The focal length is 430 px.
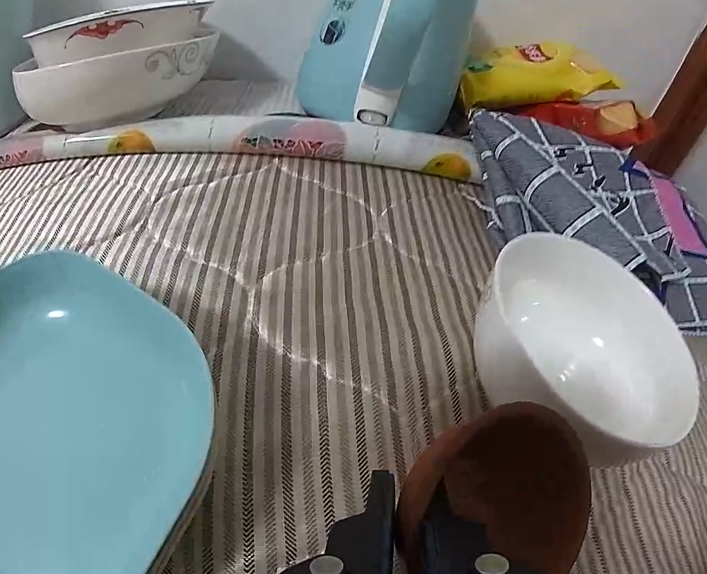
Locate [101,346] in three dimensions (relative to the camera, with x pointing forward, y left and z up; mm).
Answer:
(151, 104, -19)

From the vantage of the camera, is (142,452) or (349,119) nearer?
(142,452)

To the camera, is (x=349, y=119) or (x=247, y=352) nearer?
(x=247, y=352)

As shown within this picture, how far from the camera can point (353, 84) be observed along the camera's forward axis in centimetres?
32.3

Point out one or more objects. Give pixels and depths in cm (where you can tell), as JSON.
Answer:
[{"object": "light-blue kettle", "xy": [397, 25], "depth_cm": 24.4}, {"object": "white bowl", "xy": [591, 344], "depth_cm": 21.1}, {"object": "small brown saucer", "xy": [508, 482], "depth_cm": 11.4}, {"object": "fruit-print roll", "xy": [189, 146], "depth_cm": 29.5}, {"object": "folded checked cloth", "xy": [604, 205]}]

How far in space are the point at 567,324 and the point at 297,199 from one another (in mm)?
188

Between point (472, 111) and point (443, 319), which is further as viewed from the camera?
point (472, 111)

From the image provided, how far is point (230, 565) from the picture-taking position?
0.411 ft

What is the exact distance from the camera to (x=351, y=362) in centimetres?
19.9

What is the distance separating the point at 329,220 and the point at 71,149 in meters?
0.224

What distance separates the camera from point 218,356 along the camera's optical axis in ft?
0.619

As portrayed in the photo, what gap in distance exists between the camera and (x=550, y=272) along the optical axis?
0.213 m

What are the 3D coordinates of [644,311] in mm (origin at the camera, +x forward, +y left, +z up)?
(198, -161, -7)

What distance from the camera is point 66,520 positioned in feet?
0.376

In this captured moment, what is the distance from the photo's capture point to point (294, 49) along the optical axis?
0.433 m

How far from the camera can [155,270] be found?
21.8 centimetres

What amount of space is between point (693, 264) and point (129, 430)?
438 mm

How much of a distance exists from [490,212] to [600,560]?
0.243m
